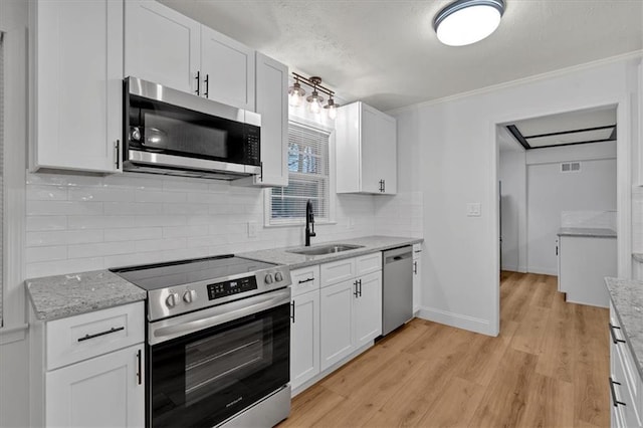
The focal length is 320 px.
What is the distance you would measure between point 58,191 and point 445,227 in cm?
342

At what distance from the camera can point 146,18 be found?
1.69 meters

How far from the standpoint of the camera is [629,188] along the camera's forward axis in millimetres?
2574

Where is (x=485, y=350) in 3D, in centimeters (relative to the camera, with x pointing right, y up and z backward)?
(152, -126, -293)

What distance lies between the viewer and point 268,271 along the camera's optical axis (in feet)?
6.13

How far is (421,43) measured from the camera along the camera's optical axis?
7.95ft

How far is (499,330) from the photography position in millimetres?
3402

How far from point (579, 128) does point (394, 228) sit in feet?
11.8

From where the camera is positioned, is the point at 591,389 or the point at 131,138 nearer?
the point at 131,138

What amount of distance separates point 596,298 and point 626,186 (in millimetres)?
2510

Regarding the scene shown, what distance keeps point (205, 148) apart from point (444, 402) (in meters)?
2.28

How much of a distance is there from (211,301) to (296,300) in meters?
0.70

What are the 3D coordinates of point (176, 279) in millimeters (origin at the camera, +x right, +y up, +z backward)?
(-742, -336, -1623)

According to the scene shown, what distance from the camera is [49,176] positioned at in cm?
166

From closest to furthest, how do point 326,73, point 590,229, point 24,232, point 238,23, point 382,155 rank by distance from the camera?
point 24,232 < point 238,23 < point 326,73 < point 382,155 < point 590,229

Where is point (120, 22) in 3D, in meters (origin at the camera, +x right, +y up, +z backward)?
(-1.01, 0.96, -1.60)

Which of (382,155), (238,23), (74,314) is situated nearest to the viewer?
(74,314)

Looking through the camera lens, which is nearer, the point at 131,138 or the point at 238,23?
the point at 131,138

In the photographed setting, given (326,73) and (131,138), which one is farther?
(326,73)

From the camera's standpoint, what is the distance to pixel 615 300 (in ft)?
4.28

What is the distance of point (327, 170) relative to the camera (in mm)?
3498

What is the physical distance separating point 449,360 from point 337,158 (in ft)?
7.33

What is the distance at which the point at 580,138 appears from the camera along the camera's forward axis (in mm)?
5492
